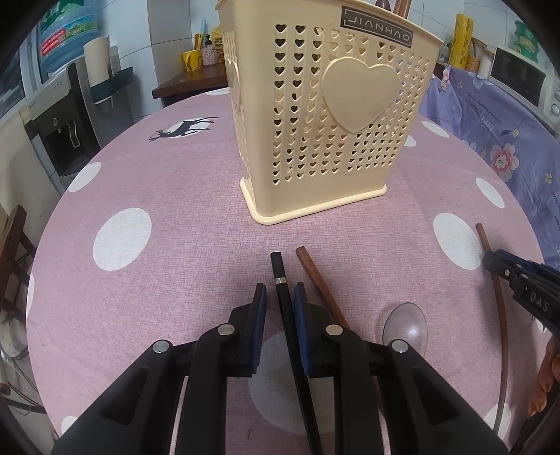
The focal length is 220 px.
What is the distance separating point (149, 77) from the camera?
52.9cm

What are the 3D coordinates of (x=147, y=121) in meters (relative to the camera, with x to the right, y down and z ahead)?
(-0.256, -0.219, 0.313)

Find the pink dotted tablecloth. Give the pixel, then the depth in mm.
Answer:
(157, 182), 197 mm

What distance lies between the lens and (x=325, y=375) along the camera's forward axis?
62 millimetres

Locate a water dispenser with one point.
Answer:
[59, 116]

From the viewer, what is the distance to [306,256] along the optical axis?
0.143 metres

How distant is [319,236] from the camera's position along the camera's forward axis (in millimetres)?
158

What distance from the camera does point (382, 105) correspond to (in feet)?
0.348

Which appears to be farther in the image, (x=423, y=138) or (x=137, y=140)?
(x=423, y=138)

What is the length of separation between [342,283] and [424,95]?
151 mm

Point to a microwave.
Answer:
(521, 77)

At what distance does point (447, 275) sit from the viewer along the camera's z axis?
13.5cm

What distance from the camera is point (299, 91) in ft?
0.288

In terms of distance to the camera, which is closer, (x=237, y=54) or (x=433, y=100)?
(x=237, y=54)

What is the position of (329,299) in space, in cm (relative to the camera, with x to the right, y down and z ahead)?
(3.0, 4.0, 12.6)

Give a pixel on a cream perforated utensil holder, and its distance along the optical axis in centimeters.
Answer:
[325, 116], 10.6 centimeters

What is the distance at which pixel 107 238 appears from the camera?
0.153 m

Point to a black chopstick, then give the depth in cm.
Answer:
(280, 276), 13.4 cm

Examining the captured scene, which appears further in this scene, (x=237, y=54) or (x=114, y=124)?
(x=114, y=124)

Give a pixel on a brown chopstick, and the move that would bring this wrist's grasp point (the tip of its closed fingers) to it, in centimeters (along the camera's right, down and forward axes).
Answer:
(318,280), offset (2.5, -0.6, 0.3)

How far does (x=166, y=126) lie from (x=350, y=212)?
1.036 feet

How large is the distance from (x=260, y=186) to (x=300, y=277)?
0.212 feet

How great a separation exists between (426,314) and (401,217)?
0.293 feet
